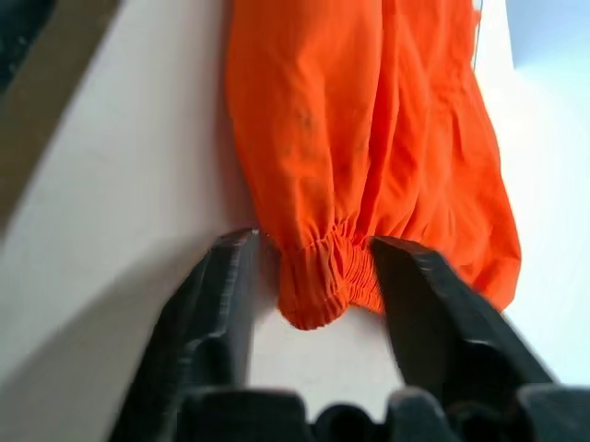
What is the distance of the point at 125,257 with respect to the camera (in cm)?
10.0

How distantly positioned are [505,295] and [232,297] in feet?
0.855

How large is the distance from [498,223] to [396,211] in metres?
0.165

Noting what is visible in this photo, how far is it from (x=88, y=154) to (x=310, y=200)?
61 mm

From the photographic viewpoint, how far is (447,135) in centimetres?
24.1

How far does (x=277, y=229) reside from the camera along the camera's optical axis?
0.110m

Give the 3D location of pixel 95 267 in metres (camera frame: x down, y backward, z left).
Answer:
(0.012, -0.095, 0.051)

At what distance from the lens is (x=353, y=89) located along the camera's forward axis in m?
0.117

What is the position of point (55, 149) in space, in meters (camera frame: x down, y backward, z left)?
(-0.017, -0.087, 0.057)

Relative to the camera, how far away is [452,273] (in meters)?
0.074

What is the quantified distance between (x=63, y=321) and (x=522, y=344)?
0.334 feet

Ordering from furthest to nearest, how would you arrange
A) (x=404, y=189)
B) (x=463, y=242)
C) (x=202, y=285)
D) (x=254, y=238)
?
(x=463, y=242) > (x=404, y=189) > (x=254, y=238) > (x=202, y=285)

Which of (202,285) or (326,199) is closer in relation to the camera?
(202,285)

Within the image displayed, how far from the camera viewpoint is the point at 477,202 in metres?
0.265

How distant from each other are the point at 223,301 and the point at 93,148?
59mm

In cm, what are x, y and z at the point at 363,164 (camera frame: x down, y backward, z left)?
(-1.9, -12.6, -2.5)

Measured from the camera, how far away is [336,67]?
4.43 inches

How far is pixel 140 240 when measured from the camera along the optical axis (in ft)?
0.338

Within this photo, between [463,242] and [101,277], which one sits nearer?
[101,277]

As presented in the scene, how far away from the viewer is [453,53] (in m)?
0.253

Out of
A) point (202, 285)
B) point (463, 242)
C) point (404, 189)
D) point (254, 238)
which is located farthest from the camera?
point (463, 242)

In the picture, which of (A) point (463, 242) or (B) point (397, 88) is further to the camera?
(A) point (463, 242)

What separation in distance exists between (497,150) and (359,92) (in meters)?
0.220
